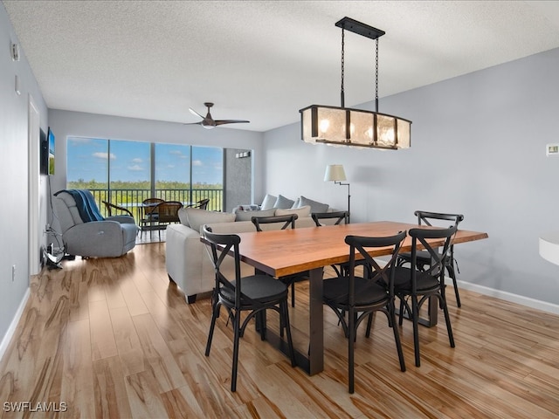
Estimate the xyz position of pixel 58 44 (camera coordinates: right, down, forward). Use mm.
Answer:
(-1992, -1487, 2980)

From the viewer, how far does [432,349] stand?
226cm

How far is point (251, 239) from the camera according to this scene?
2.46 meters

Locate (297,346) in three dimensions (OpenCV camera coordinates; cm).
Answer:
(13, 96, 232)

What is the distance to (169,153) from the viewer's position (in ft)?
29.0

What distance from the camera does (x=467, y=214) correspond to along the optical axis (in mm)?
3654

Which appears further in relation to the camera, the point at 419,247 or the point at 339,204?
the point at 339,204

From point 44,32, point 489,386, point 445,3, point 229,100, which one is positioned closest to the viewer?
point 489,386

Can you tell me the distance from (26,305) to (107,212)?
448cm

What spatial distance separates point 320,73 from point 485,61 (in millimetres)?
1621

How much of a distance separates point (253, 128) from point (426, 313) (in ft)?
17.9

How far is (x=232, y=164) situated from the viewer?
352 inches

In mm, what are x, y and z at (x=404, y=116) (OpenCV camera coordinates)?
(1644, -1220, 4328)

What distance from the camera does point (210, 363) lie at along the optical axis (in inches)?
81.3

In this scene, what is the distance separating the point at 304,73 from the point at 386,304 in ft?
8.80

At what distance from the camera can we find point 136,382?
186 centimetres

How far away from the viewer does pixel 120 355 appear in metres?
2.15

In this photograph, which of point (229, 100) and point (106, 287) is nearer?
point (106, 287)

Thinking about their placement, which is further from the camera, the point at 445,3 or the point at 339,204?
the point at 339,204

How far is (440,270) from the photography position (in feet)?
7.57

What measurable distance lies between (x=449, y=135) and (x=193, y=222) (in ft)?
9.95

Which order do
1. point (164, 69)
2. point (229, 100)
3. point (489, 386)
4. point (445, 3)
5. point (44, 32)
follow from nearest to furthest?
point (489, 386), point (445, 3), point (44, 32), point (164, 69), point (229, 100)

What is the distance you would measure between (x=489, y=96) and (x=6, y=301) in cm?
463
